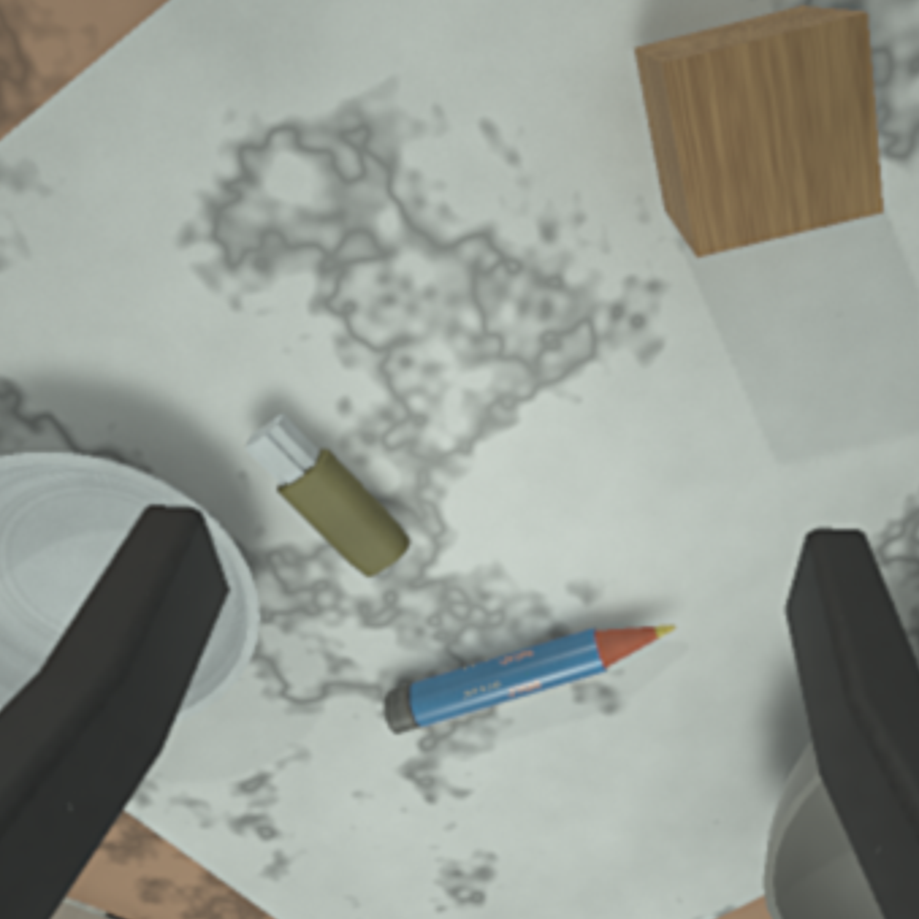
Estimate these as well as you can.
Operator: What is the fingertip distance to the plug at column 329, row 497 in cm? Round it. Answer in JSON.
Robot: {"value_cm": 11}
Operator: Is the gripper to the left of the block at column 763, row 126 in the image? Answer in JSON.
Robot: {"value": true}
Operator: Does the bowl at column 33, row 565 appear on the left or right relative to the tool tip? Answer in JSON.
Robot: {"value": "left"}
